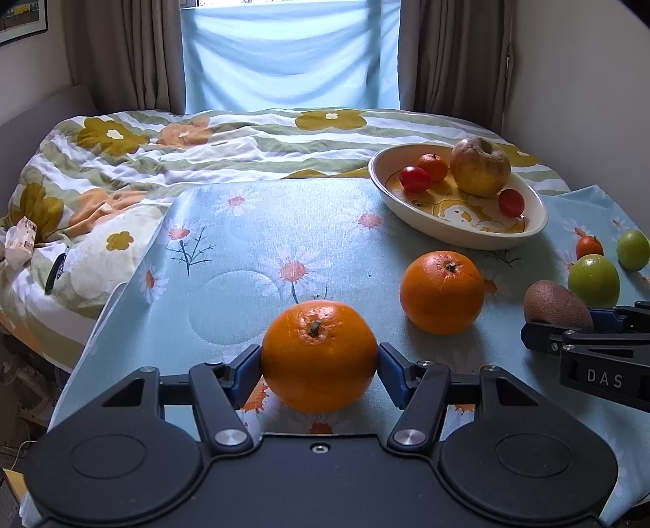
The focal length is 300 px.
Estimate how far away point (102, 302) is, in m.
0.479
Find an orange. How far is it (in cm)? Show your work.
Pixel: (319, 355)
Edge pixels: (261, 357), (377, 357)
Apparent span = 377 - 261 = 116 px
Real span ≈ 5.3 cm
Distance = focal length * real span / apparent span = 300 * 5.3 / 116 = 13.7 cm
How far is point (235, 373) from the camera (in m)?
0.106
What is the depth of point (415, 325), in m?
0.199
